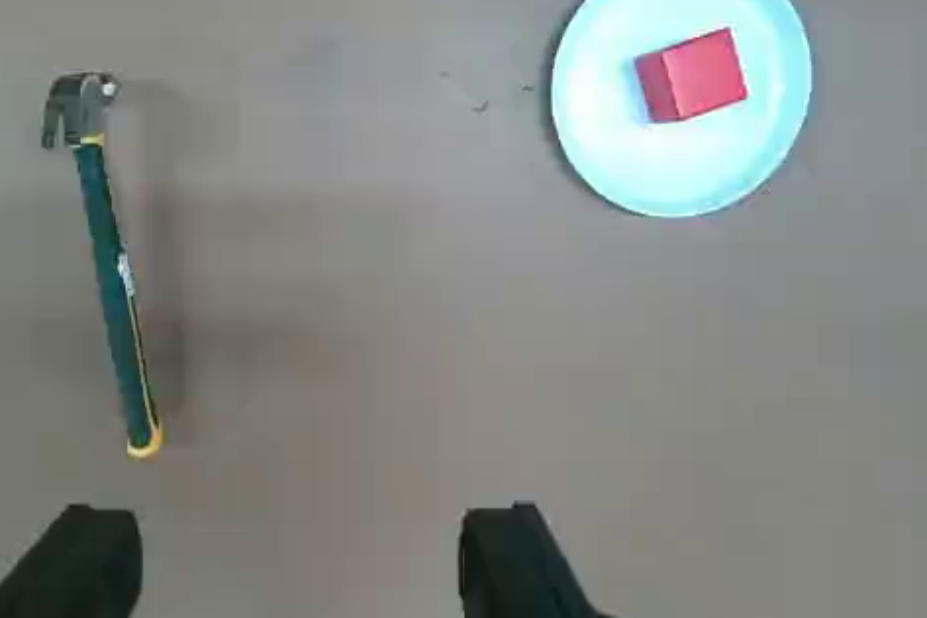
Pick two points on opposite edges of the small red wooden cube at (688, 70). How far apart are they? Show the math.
Actual span: about 4.8 cm
Opposite edges: (680, 44), (703, 113)
Apparent span = sqrt((703 - 680)^2 + (113 - 44)^2) = 73 px
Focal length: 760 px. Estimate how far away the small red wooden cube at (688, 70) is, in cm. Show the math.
Depth = focal length * actual span / apparent span = 760 * 4.8 / 73 = 50.0 cm
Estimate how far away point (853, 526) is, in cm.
61.2
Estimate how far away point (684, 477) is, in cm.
60.6
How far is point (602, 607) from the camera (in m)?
0.626
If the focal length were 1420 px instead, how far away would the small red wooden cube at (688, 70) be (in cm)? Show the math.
Depth = focal length * actual span / apparent span = 1420 * 4.8 / 73 = 93.4 cm
